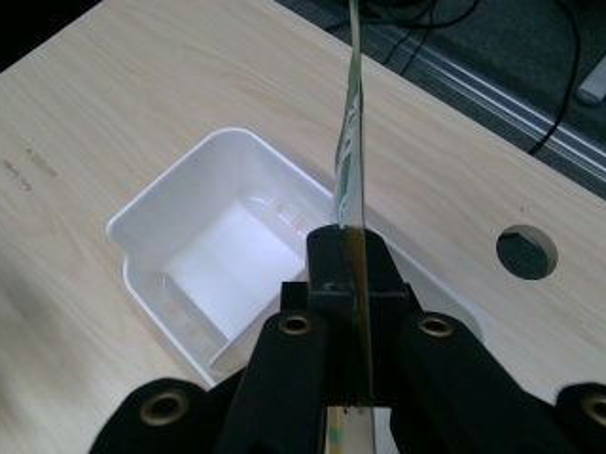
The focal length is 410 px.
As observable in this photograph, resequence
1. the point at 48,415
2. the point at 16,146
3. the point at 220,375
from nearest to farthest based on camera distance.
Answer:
the point at 220,375
the point at 48,415
the point at 16,146

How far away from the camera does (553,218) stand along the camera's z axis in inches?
14.07

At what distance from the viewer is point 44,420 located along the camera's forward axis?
31.9 cm

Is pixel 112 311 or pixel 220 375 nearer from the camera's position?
pixel 220 375

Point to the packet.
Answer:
(351, 142)

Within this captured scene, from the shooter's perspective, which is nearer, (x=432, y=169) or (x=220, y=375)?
(x=220, y=375)

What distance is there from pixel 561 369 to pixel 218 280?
27.8 cm

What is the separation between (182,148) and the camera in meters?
0.408

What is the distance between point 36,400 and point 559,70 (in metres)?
1.486

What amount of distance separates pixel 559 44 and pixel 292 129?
4.202 ft

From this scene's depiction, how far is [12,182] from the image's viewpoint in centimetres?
40.5

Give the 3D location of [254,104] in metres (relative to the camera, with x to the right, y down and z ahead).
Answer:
(-0.050, -0.126, 0.424)

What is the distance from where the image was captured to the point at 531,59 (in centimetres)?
127.0

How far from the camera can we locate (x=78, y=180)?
1.318 feet

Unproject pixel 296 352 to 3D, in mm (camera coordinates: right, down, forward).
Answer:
(-1, 20, 64)

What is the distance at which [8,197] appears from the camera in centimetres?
39.9

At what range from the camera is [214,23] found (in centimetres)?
47.0

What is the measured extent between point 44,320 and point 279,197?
22.9 centimetres
